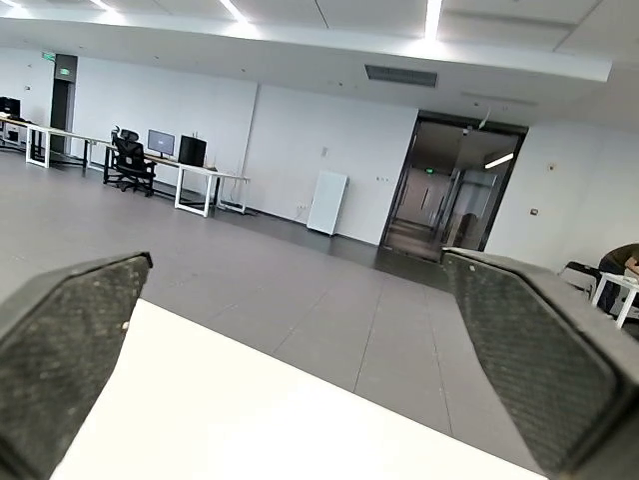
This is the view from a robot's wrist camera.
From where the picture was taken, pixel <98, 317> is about 7.1cm away.
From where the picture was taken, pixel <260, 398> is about 39.9cm away.
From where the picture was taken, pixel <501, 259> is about 7.4cm away.
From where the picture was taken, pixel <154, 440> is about 31.3cm away.
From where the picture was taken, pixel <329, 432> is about 37.3cm away.
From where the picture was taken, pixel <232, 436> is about 33.7cm away.
